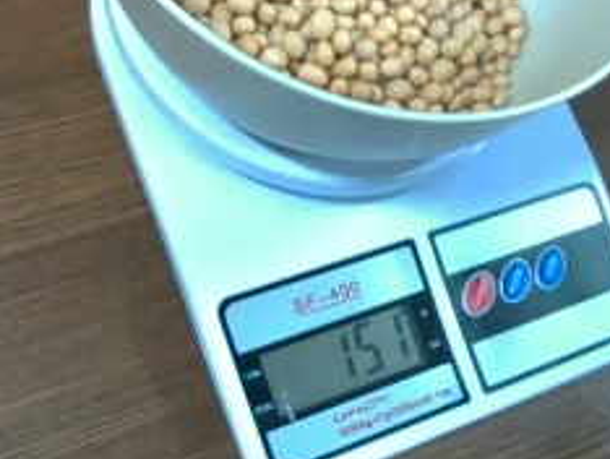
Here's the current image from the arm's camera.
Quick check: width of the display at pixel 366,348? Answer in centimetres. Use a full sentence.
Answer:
To grasp the display at pixel 366,348, the gripper must open about 2 cm.
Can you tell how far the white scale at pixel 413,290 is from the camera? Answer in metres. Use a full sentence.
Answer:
The white scale at pixel 413,290 lies at roughly 0.27 m from the camera.
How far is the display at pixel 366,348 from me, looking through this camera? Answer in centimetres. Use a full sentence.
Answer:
In camera coordinates, the display at pixel 366,348 has a depth of 26 cm.
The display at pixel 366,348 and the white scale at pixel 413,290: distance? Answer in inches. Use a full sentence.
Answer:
Between the display at pixel 366,348 and the white scale at pixel 413,290, the distance is 1 in.
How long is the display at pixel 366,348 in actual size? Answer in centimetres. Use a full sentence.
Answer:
The object referred to as the display at pixel 366,348 is roughly 5 cm long.
